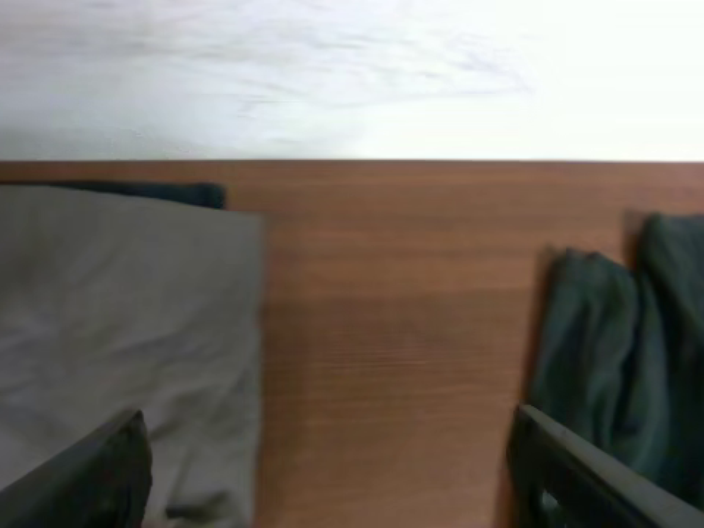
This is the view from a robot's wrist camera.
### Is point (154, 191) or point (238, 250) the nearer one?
Point (238, 250)

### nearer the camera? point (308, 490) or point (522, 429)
Point (522, 429)

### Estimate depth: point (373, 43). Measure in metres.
0.366 m

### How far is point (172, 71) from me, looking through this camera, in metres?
0.360 m

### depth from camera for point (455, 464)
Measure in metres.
0.356 m

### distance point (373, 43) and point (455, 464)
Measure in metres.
0.324 m

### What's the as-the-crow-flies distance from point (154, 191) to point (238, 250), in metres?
0.133 m

